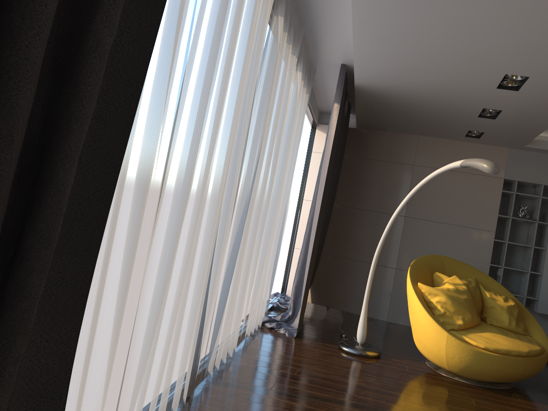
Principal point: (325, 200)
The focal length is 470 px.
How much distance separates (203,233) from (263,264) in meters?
1.72

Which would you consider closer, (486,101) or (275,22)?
(275,22)

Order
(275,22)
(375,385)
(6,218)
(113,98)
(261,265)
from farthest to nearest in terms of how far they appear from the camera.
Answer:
1. (261,265)
2. (375,385)
3. (275,22)
4. (113,98)
5. (6,218)

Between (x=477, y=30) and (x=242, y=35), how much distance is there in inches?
60.7

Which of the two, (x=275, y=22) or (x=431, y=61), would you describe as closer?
(x=275, y=22)

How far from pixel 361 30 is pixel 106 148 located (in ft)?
8.62

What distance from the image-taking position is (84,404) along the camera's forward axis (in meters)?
1.52

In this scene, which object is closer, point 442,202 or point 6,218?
point 6,218

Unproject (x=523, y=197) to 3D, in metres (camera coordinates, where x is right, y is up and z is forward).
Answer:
(2.62, 0.05, 6.22)

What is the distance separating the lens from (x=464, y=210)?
20.0ft

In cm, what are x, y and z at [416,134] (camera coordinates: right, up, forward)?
(120, 89, 625)

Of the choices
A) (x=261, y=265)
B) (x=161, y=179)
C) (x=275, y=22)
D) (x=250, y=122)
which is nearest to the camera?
(x=161, y=179)

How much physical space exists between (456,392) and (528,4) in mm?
2787

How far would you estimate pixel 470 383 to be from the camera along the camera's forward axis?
3956 mm

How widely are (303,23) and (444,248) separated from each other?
3.51 meters

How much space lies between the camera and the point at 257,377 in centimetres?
320

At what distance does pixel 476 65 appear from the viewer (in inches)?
141

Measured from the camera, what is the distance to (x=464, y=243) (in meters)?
6.08

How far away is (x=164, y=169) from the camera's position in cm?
176

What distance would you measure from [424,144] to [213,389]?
4.37 meters

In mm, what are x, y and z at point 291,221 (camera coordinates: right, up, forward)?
(-445, -269, 6185)

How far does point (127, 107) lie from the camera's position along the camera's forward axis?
109cm

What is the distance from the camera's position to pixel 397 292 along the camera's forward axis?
6.16 meters
